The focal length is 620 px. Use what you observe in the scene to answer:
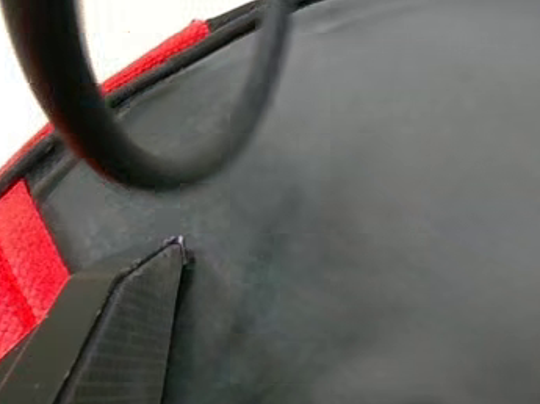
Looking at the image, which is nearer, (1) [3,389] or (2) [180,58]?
(1) [3,389]

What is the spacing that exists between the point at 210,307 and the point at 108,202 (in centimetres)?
2.8

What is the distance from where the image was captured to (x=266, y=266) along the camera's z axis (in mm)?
105

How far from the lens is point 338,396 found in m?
0.092

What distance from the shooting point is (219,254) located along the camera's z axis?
0.351ft

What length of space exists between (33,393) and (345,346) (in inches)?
1.90

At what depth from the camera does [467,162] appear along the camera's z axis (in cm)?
11.2

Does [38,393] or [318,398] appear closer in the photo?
[38,393]

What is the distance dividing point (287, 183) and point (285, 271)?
1.7cm

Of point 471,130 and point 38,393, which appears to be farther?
point 471,130

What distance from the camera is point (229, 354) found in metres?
0.097

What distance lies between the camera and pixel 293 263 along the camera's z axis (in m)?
0.105

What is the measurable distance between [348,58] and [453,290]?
0.055m

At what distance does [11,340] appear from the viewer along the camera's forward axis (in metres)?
0.097

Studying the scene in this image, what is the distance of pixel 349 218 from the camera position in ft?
0.355

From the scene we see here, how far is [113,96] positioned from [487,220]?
0.247 ft

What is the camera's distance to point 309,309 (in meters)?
0.100

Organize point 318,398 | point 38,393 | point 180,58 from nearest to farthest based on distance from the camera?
1. point 38,393
2. point 318,398
3. point 180,58

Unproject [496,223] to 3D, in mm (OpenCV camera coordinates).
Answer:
(40, 4, 105)

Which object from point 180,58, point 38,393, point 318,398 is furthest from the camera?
point 180,58

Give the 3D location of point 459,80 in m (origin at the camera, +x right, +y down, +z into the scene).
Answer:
(0.038, -0.025, 0.122)

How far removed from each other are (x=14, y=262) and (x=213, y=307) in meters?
0.033

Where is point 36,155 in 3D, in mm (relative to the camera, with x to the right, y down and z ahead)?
(-42, -8, 117)
